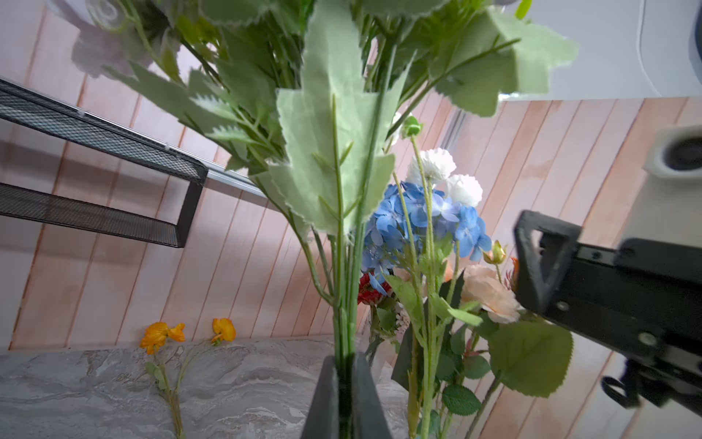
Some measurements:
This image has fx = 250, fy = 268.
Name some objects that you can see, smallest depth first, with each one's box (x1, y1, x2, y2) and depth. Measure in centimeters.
- blue hydrangea flower: [454, 206, 492, 261]; 26.7 cm
- blue hydrangea flower: [432, 192, 462, 222]; 26.7 cm
- white flower: [406, 149, 456, 186]; 27.3 cm
- white flower: [447, 175, 483, 207]; 27.6 cm
- blue hydrangea flower: [375, 195, 404, 237]; 27.8 cm
- blue hydrangea flower: [403, 182, 428, 228]; 28.1 cm
- orange flower: [140, 322, 185, 354]; 48.3 cm
- orange flower: [211, 318, 236, 344]; 61.5 cm

